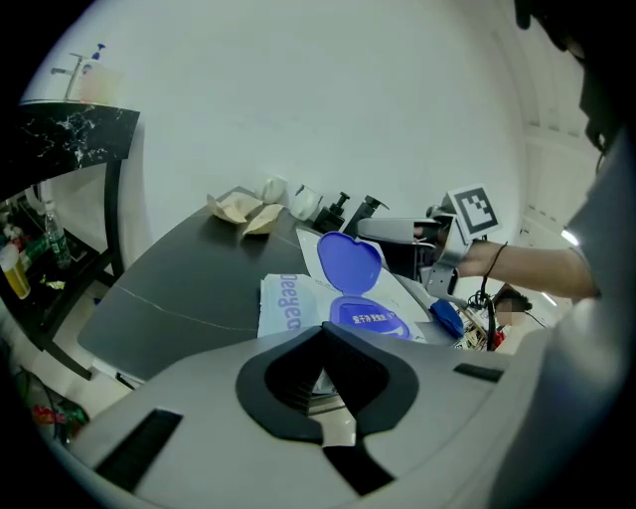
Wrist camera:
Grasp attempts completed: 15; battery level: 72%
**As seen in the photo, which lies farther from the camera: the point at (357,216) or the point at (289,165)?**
The point at (357,216)

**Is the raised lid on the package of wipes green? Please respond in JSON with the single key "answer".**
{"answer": "no"}

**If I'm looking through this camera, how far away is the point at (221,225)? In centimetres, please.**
18.8 cm

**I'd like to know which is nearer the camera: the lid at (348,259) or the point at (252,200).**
The lid at (348,259)

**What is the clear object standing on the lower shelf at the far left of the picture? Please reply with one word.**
Bottle

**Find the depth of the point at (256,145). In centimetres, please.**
35.0 cm

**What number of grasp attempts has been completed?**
A total of 15 grasp attempts have been completed.

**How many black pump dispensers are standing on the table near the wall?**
There are two black pump dispensers on the table.

